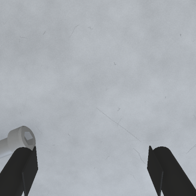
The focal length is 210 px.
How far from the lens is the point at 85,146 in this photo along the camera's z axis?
24.6 centimetres

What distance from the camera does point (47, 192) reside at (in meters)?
0.271

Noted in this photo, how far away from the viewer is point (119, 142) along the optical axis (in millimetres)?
243

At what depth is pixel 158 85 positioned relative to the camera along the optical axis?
219mm

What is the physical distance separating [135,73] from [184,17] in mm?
70

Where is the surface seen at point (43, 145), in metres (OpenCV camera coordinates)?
(-0.066, 0.058, 0.247)

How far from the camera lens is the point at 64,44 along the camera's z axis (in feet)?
0.681

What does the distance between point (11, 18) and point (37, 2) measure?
31mm

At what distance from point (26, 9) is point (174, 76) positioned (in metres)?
0.163

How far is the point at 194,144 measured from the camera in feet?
0.792

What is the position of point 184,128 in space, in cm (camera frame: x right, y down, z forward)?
(9.9, 3.5, 23.5)

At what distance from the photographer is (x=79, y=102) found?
228 millimetres

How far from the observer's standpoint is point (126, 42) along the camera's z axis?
205 mm

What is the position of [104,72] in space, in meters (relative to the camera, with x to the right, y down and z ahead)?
(0.007, -0.027, 0.216)

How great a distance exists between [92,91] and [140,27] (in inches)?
3.19

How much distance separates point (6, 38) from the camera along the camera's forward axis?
8.15 inches

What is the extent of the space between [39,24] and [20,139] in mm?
119
